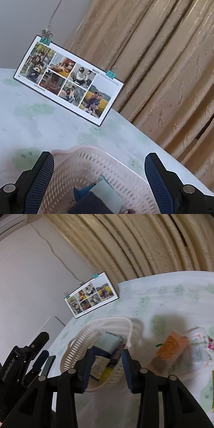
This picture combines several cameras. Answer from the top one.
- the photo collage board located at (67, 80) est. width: 0.140 m
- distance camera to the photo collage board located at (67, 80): 0.461 m
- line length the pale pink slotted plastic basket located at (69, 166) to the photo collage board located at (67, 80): 0.291 m
